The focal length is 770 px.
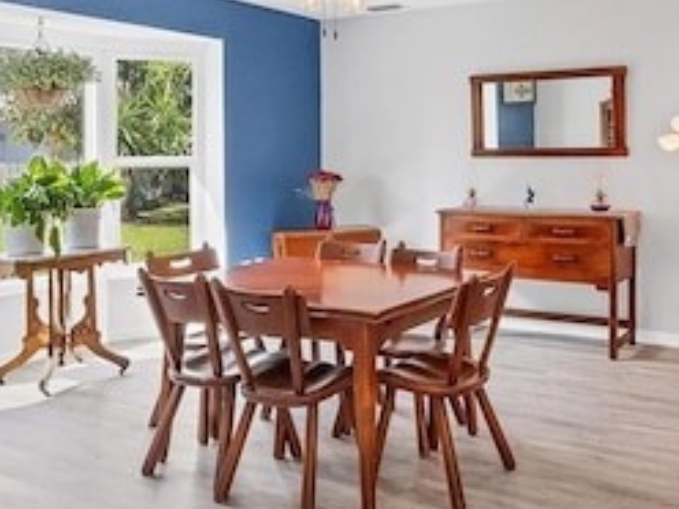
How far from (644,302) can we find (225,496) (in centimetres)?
314

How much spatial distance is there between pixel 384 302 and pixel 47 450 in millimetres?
1751

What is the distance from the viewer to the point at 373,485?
291 cm

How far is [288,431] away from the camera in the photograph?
3.50 m

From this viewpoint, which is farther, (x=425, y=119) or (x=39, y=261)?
(x=425, y=119)

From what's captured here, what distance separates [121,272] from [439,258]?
2.74 m

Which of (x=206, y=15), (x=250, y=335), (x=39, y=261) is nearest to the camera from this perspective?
(x=250, y=335)

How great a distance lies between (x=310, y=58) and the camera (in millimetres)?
6347

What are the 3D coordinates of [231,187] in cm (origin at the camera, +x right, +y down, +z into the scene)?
(-74, -51, 581)

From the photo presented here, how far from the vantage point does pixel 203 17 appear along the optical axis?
5.40m

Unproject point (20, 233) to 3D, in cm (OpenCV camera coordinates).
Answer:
(-162, -15, 445)

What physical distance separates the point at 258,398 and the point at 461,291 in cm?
83

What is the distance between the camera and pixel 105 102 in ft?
18.2

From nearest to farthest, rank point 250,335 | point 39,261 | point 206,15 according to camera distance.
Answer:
1. point 250,335
2. point 39,261
3. point 206,15

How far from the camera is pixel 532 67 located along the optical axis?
532cm

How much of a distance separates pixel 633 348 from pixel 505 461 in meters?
2.15

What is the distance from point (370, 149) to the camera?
6242 mm

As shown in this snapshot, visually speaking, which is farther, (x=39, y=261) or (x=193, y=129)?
(x=193, y=129)

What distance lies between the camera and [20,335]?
17.6 feet

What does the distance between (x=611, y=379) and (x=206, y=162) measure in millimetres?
3241

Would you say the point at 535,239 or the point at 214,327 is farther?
the point at 535,239

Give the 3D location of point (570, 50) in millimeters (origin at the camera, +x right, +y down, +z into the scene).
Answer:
(1628, -1433, 5122)

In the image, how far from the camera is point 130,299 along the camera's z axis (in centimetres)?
572
